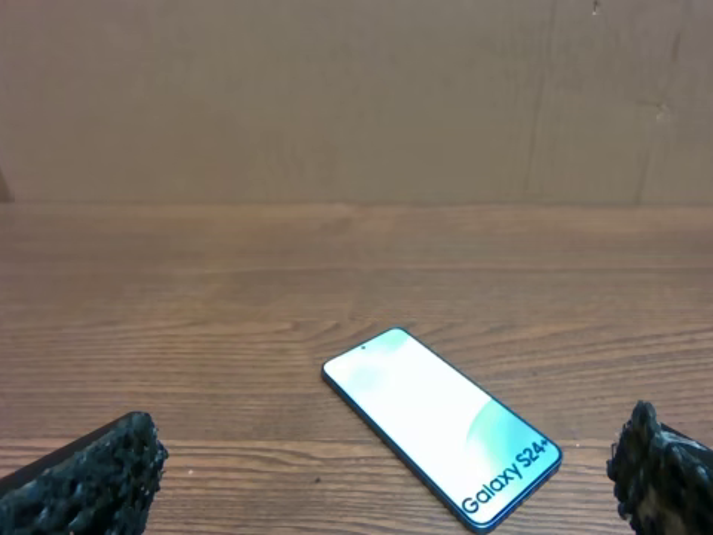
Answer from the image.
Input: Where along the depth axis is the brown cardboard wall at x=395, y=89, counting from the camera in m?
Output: 0.543m
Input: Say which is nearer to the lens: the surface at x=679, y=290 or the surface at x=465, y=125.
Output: the surface at x=679, y=290
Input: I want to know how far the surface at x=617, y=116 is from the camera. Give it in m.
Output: 0.538m
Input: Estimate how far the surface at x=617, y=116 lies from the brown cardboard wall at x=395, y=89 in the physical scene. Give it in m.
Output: 0.261m
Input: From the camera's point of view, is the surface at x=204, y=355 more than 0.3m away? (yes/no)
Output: yes
